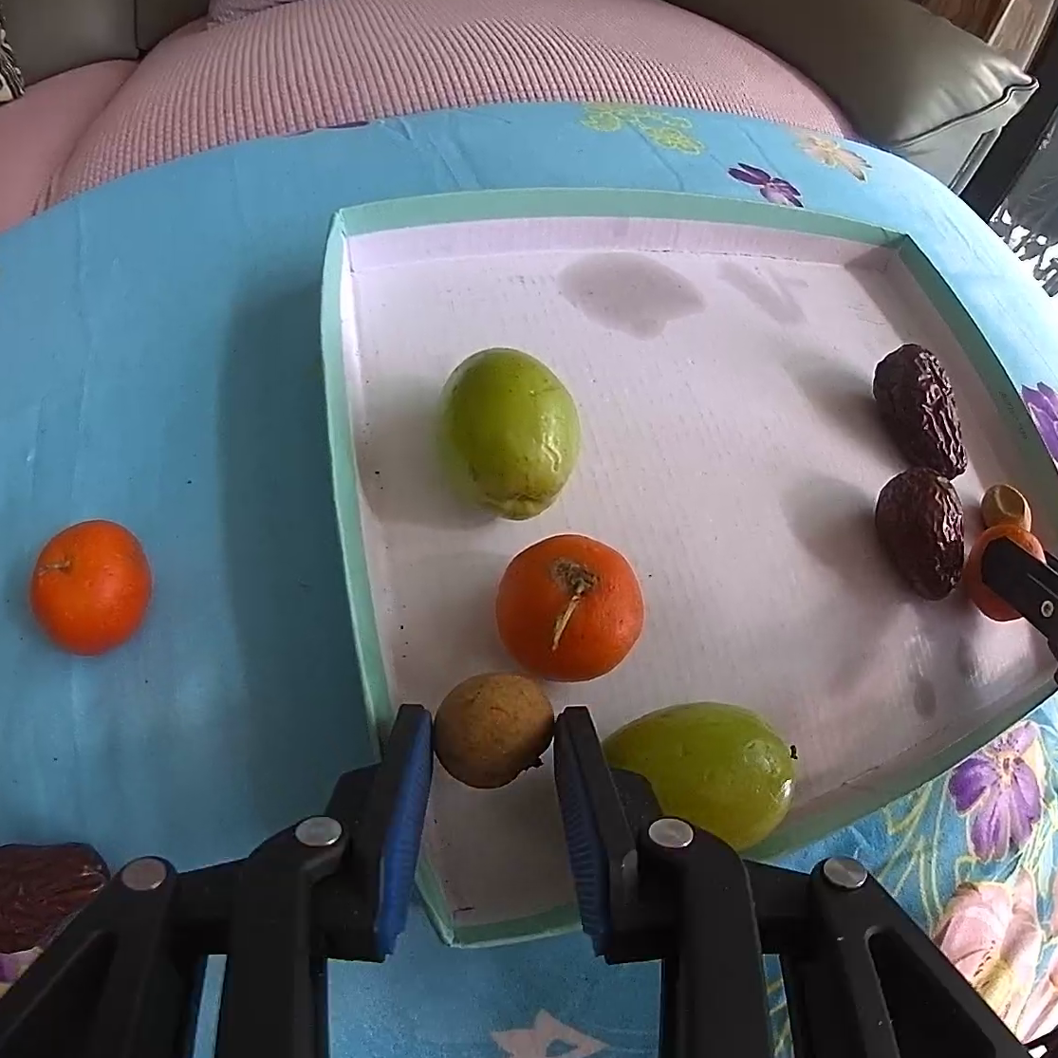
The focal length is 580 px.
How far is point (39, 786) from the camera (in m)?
0.13
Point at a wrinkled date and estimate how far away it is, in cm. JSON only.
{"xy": [911, 386], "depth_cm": 17.2}
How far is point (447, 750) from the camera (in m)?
0.12
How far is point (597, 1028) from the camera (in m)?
0.12
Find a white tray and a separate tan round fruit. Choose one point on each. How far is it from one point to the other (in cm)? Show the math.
White tray: at (715, 347), depth ≈ 20.0 cm
Separate tan round fruit: at (494, 724), depth ≈ 11.7 cm
Offset across the image ≈ 14.5 cm
Depth offset = 20.0 - 11.7 = 8.3 cm
Straight-line distance = sqrt(offset across the image^2 + depth offset^2) = sqrt(14.5^2 + 8.3^2) = 16.7 cm
